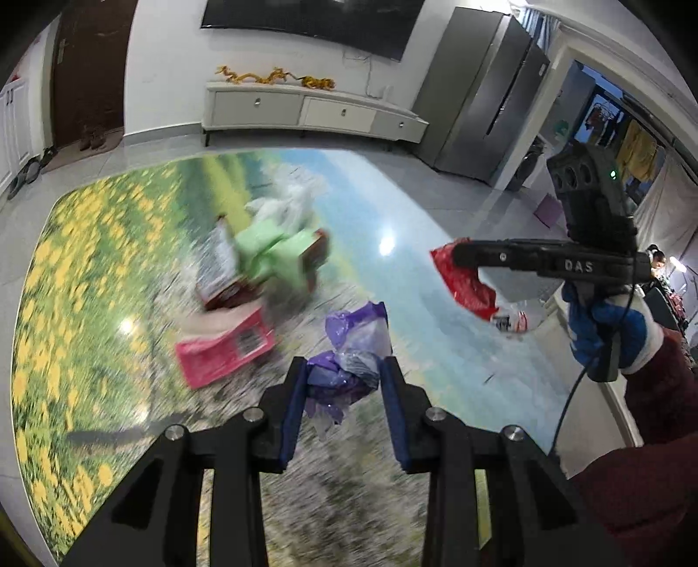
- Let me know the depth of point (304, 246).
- 19.4 centimeters
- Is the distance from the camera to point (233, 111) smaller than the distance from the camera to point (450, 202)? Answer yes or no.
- yes
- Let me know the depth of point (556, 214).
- 245.9 centimeters
